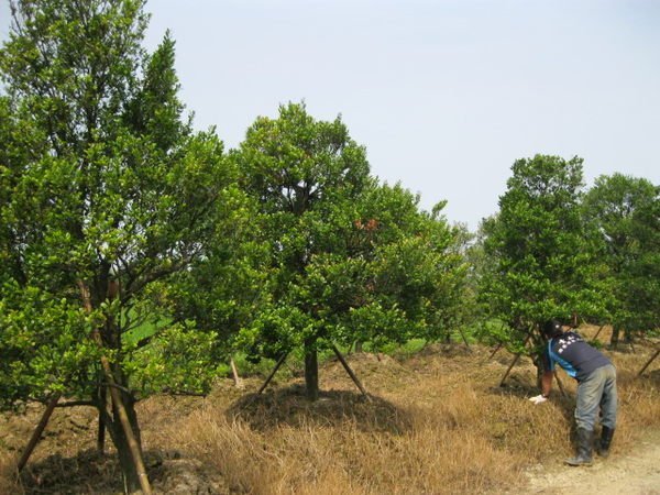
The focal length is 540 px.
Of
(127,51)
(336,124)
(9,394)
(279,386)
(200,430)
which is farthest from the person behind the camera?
(279,386)

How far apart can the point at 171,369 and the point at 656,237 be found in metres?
14.4

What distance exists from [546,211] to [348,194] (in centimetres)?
497

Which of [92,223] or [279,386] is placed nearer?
[92,223]

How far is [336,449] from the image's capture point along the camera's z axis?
9.26 metres

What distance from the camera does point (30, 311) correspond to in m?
5.87

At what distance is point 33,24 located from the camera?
7.21m

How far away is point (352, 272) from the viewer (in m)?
9.88

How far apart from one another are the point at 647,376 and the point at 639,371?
423mm

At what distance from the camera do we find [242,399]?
12227 millimetres

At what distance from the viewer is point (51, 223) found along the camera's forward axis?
20.5ft

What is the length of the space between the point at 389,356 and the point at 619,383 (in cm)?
884

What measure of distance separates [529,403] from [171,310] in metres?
7.68

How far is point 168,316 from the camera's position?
7.68m

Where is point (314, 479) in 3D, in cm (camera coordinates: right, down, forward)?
(-24, 349, 809)

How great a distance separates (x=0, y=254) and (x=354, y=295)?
5804 mm

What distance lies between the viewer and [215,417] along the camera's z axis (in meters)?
10.6

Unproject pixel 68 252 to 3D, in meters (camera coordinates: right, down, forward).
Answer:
(-2.96, 0.06, 6.10)

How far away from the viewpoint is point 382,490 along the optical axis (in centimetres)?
820

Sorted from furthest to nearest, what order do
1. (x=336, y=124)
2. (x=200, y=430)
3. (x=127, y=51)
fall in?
(x=336, y=124) → (x=200, y=430) → (x=127, y=51)

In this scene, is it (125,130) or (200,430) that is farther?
(200,430)

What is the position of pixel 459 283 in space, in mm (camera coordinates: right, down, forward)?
(2715, 751, 11289)

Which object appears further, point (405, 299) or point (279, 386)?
point (279, 386)
